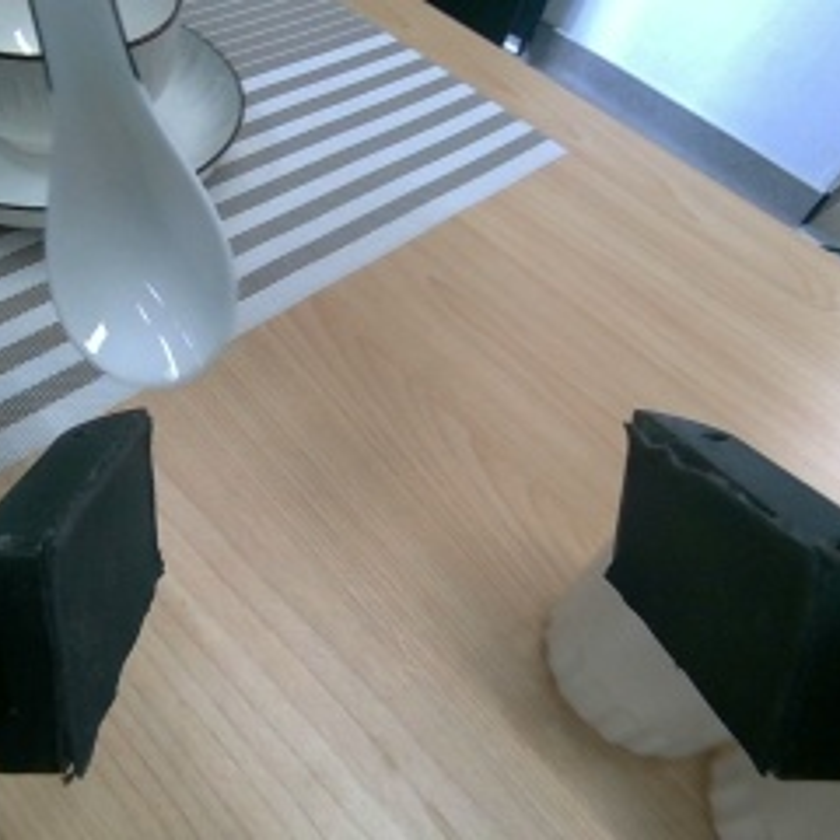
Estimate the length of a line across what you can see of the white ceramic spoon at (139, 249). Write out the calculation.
True size ≈ 6.9 cm
Edges: (129, 59), (147, 384)
Apparent size = sqrt((147 - 129)^2 + (384 - 59)^2) = 325 px
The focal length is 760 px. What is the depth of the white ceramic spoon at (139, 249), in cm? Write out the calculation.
Distance = focal length * true size / apparent size = 760 * 6.9 / 325 = 16.1 cm
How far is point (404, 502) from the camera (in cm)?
27.7
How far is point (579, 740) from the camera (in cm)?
23.4
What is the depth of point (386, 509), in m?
0.274
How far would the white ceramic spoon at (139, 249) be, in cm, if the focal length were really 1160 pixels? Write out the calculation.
Distance = focal length * true size / apparent size = 1160 * 6.9 / 325 = 24.6 cm
